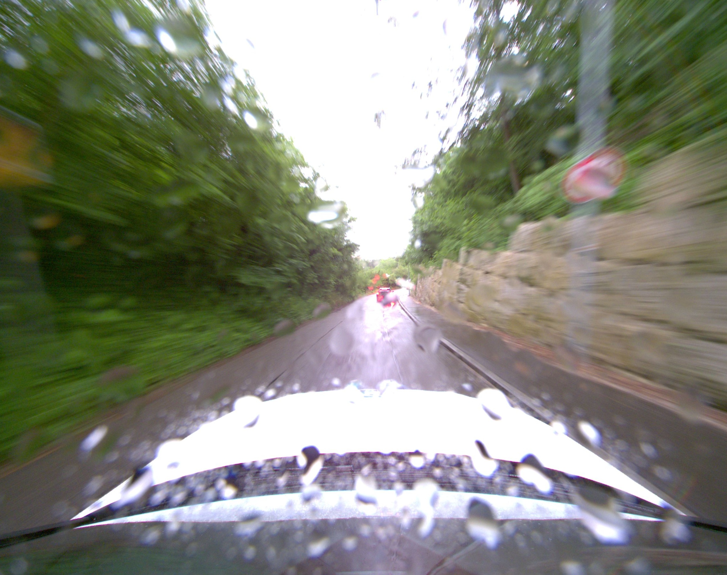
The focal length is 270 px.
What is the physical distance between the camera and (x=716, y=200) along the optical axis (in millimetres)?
2883

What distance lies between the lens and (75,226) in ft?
11.7

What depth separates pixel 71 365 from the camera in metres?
3.36

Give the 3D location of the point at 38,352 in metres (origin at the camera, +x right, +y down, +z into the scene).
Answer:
(-3.86, 0.77, 3.18)

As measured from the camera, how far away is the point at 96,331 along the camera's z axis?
4054mm

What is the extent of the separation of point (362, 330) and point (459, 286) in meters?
4.39

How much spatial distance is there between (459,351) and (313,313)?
8.95 metres

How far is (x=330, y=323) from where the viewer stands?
1144 centimetres

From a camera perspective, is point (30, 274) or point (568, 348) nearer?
point (30, 274)

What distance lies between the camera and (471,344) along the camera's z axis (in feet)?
20.6

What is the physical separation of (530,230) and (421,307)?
11.0 metres

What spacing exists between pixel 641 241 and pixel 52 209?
7105 mm

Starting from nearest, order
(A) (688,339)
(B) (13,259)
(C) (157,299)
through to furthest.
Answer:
(A) (688,339)
(B) (13,259)
(C) (157,299)

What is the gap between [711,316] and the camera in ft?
9.50

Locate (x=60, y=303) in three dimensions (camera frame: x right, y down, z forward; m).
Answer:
(-4.03, 0.23, 3.56)

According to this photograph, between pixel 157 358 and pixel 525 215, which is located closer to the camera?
pixel 157 358

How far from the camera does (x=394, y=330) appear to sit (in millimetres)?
9732

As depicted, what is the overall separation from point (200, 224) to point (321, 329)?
5101 mm

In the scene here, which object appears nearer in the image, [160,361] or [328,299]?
[160,361]

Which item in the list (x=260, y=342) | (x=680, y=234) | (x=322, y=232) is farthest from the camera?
(x=322, y=232)

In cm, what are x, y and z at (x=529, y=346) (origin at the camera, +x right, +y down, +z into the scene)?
(335, 123, 567)

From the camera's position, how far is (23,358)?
3.14 m

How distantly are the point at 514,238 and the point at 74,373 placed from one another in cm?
857
